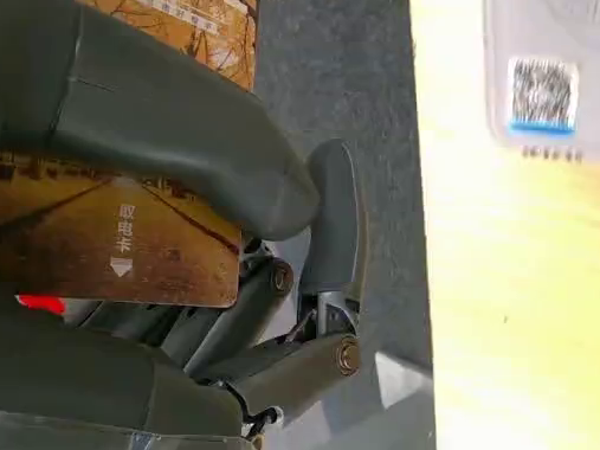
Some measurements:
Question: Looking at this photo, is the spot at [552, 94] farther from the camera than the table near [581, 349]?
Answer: No.

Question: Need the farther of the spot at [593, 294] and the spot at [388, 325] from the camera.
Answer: spot at [388, 325]

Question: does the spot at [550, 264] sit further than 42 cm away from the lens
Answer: No.

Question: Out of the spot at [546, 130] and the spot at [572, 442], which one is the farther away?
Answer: spot at [572, 442]

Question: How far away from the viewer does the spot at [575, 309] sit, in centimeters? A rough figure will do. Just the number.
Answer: 23

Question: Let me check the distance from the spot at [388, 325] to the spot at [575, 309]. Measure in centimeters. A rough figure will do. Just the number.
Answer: 148

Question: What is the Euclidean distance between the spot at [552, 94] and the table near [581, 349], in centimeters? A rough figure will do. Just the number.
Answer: 14

